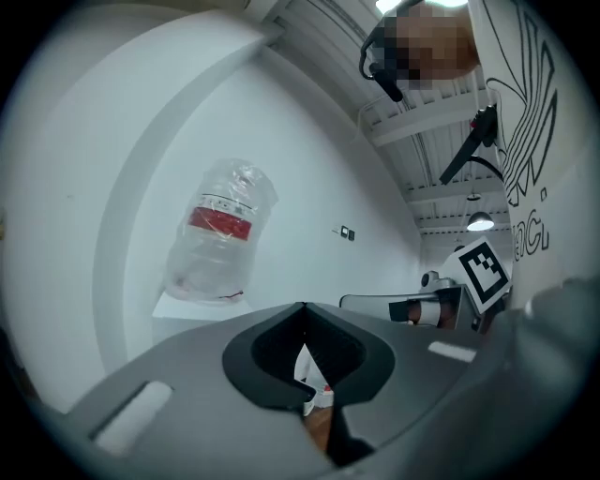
<question>Which one is less deep in the scene, the point at x=338, y=131 or the point at x=283, y=148?</question>
<answer>The point at x=283, y=148 is nearer.</answer>
<question>In terms of depth, which comes first from the camera: the point at x=228, y=204 or the point at x=222, y=157?</question>
<answer>The point at x=228, y=204 is closer.</answer>
<question>At what distance from the camera does the point at x=421, y=199 appear, in m?</question>
<answer>Roughly 2.40 meters from the viewpoint.</answer>
<question>Which of the point at x=407, y=186 and the point at x=342, y=127 is the camera farther from?</question>
<answer>The point at x=407, y=186 is further away.</answer>
